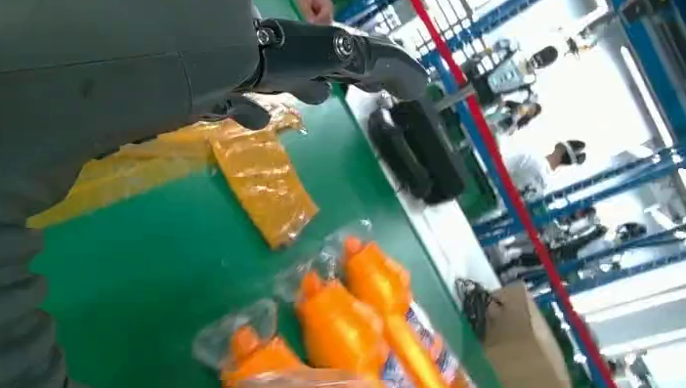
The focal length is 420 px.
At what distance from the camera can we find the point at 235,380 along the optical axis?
0.276 m

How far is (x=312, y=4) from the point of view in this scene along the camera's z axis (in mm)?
914

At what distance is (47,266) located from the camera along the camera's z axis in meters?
0.230

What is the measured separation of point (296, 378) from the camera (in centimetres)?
27.3

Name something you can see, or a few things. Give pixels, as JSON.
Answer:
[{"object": "sheet", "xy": [251, 168]}]

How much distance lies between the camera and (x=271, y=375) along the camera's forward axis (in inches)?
10.85
